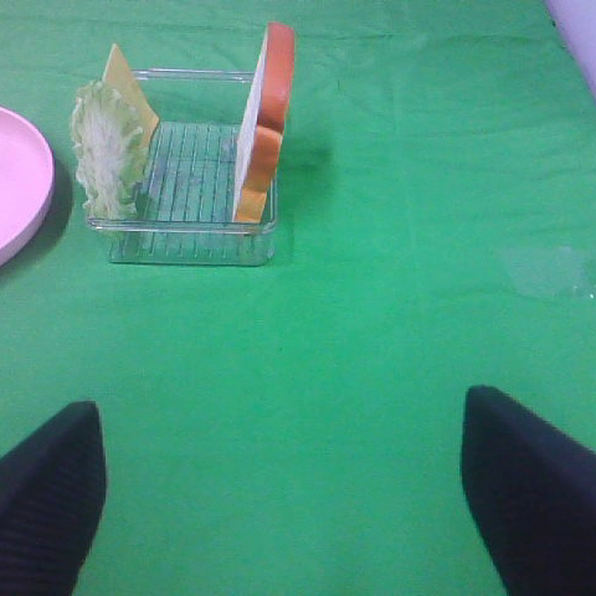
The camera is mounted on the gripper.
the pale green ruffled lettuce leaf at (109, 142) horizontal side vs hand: Left
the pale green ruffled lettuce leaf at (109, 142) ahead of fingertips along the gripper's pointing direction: 36.3cm
